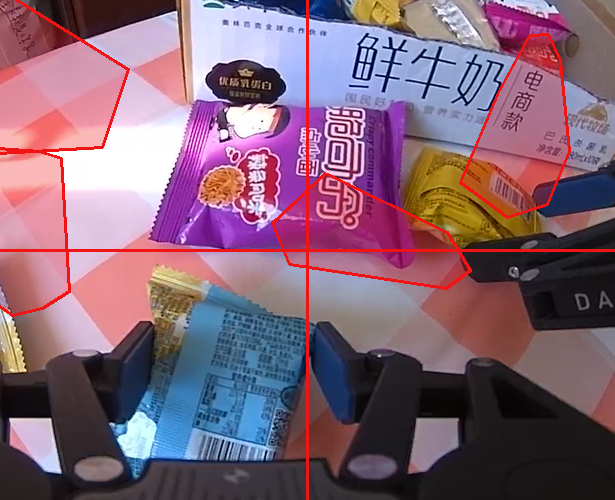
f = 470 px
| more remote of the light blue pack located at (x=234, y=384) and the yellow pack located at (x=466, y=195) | the yellow pack |
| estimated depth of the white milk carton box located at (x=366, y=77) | 226 millimeters |
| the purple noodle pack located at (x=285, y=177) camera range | 196 millimeters |
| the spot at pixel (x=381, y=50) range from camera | 212 millimeters |
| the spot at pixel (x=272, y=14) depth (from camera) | 197 millimeters |
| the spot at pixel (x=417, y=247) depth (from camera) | 224 millimeters |
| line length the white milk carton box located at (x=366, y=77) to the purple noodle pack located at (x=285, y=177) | 76 millimeters |
